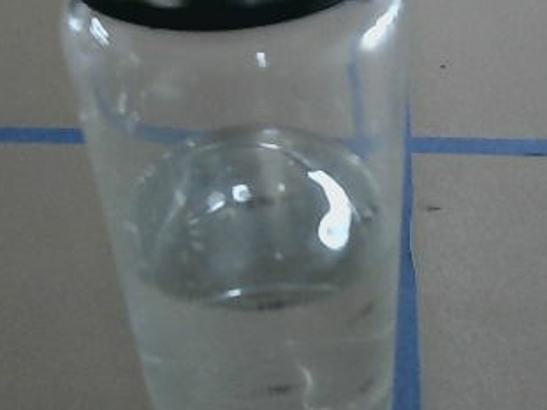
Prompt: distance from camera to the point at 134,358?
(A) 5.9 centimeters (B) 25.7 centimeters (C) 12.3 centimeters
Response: (B)

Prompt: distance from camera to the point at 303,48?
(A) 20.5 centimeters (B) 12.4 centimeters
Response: (B)

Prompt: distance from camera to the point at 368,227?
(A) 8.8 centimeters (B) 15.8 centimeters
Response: (B)

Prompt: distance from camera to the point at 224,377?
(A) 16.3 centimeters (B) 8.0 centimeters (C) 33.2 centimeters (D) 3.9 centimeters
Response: (A)

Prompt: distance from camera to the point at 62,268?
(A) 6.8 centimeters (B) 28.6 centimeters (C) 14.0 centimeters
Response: (B)

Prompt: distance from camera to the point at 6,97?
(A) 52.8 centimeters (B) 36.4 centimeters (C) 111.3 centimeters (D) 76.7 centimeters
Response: (B)

